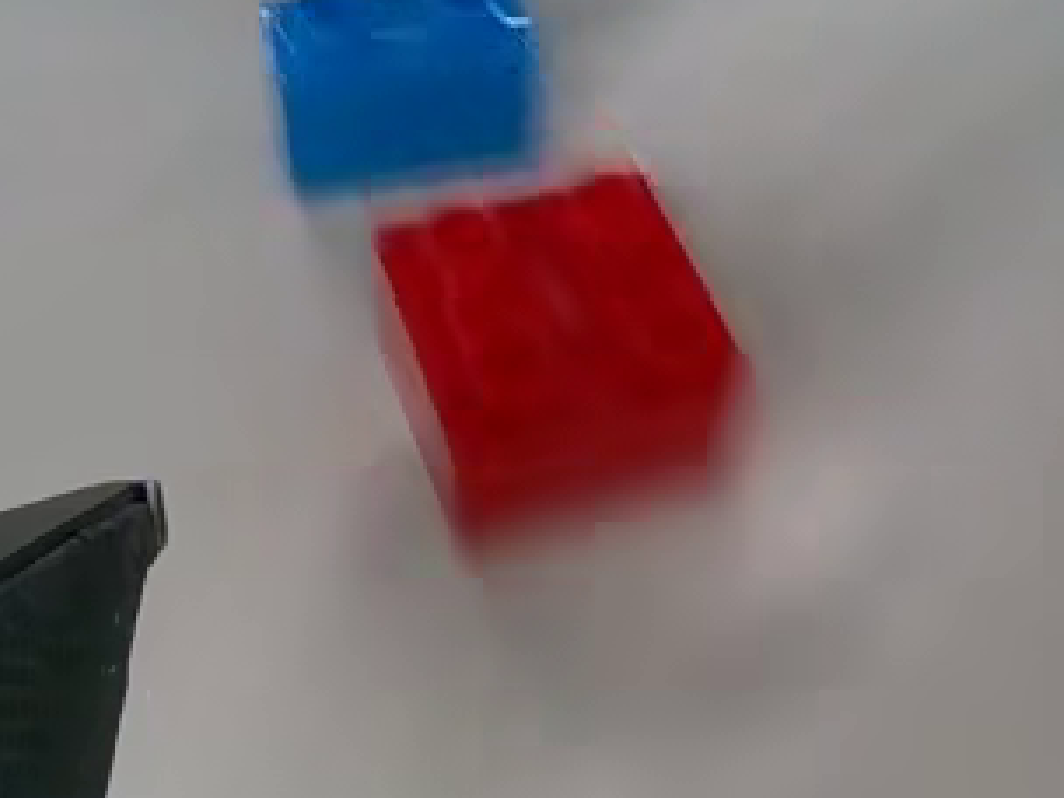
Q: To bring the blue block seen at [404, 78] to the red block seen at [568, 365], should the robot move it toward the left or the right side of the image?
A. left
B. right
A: B.
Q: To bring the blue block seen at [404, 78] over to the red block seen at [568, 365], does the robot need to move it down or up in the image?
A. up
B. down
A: B.
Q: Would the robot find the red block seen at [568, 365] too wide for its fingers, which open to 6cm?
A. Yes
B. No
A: B.
